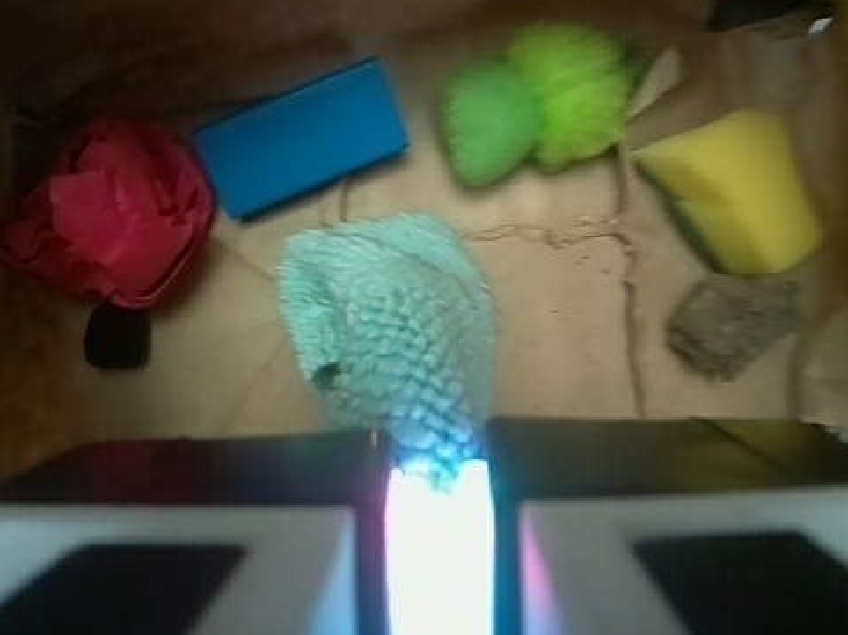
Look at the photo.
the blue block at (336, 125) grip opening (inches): 1.2
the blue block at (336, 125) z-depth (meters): 0.183
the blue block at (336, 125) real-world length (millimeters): 63
